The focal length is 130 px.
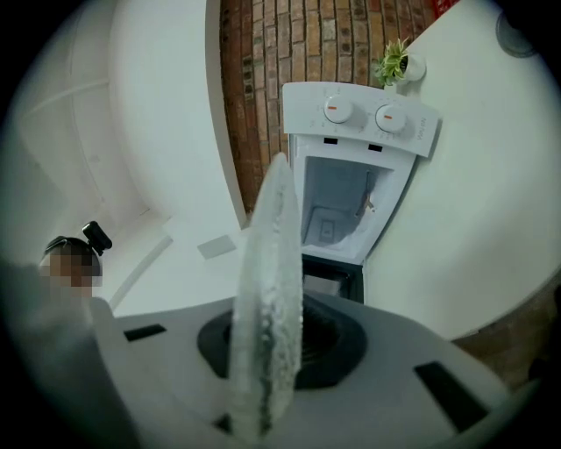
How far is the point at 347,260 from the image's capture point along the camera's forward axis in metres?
0.382

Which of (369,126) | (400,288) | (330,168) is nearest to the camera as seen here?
(369,126)

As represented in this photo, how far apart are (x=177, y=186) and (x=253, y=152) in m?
0.626

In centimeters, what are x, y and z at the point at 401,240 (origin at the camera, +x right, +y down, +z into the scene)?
(24.1, 3.4, 21.6)

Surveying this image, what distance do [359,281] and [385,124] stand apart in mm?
379

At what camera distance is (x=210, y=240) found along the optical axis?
81.0 centimetres

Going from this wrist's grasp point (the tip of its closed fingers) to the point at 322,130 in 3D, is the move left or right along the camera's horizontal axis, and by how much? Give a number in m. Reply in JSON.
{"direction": "right", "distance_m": 0.066}

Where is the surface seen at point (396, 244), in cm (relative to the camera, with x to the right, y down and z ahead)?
(24.3, 4.3, 23.1)

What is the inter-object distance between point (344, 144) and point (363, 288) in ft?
1.196

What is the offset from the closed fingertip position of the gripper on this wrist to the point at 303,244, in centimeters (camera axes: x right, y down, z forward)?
(7.6, 1.4, 32.4)

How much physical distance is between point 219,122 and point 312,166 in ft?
1.730

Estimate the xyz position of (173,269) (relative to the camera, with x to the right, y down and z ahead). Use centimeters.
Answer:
(-81.5, 34.2, 79.6)

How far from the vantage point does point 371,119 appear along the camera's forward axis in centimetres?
13.8

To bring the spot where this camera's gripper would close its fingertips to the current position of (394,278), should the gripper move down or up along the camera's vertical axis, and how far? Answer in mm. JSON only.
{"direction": "down", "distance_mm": 59}

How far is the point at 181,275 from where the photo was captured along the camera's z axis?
76.1 cm

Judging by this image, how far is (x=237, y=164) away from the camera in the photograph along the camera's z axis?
713mm

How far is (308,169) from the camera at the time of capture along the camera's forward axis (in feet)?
0.876

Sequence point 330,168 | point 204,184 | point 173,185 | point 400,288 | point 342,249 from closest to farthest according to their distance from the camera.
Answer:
1. point 400,288
2. point 342,249
3. point 330,168
4. point 204,184
5. point 173,185

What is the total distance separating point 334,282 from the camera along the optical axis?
35.3cm

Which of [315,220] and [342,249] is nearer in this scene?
[342,249]

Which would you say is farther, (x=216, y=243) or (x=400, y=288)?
(x=216, y=243)

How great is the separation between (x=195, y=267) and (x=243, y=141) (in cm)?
87.1

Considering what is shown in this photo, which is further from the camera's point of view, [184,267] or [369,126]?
[184,267]

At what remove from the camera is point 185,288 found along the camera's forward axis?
2.270ft

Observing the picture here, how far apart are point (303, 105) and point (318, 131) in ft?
0.150

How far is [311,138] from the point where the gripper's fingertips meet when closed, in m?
0.237

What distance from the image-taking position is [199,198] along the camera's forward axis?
0.774 m
